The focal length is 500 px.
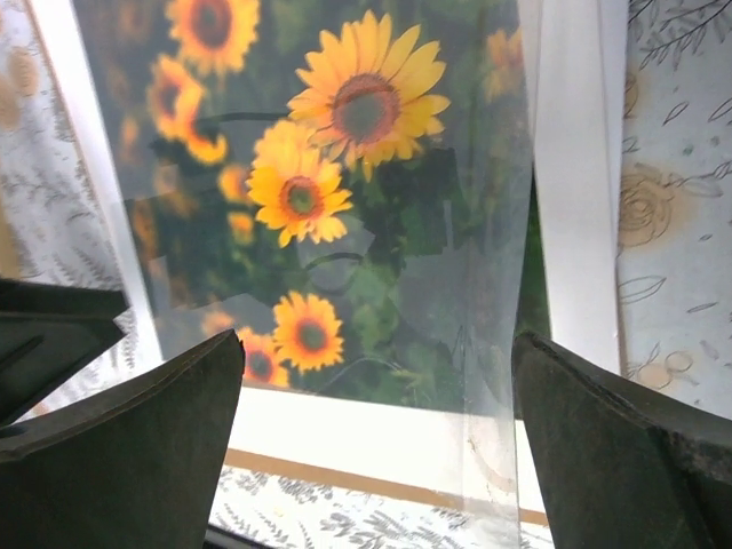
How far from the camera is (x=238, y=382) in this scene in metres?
0.146

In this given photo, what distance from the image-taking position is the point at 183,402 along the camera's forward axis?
0.349ft

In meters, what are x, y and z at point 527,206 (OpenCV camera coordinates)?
(0.062, -0.026, 0.189)

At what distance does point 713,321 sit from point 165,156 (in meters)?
0.272

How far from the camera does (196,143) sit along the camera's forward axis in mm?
265

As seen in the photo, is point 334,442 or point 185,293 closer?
point 334,442

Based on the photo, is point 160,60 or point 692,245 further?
point 160,60

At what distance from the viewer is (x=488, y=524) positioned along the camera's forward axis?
0.820 feet

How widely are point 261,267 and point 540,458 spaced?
7.29 inches

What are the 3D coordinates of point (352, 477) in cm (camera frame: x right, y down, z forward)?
(-0.8, 12.0, 29.0)

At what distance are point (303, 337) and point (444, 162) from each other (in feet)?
0.413

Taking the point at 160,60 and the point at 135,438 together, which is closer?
the point at 135,438

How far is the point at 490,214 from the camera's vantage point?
197mm

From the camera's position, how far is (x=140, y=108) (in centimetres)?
27.8

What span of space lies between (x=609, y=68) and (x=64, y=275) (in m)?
0.387

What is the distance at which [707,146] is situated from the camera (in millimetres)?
155

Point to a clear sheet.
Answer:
(483, 379)

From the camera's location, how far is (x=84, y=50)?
285 mm
